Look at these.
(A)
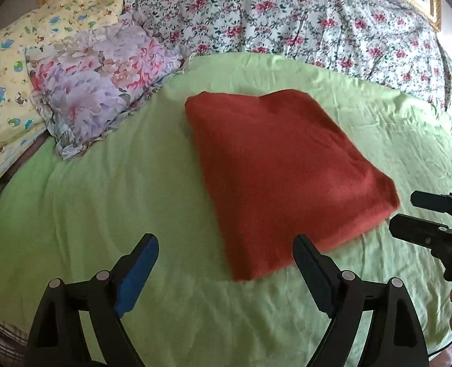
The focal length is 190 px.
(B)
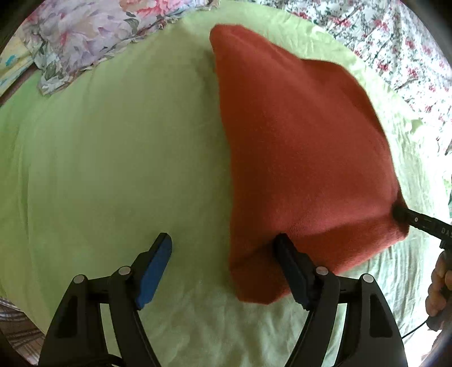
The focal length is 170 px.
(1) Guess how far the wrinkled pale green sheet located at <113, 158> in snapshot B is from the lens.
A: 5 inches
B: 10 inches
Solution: A
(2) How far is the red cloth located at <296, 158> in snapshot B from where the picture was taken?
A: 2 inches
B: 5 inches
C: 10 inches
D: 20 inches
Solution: B
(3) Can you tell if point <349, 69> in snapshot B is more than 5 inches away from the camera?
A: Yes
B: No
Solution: A
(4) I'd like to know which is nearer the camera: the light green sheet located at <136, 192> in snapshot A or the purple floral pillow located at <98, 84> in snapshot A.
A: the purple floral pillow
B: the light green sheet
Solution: B
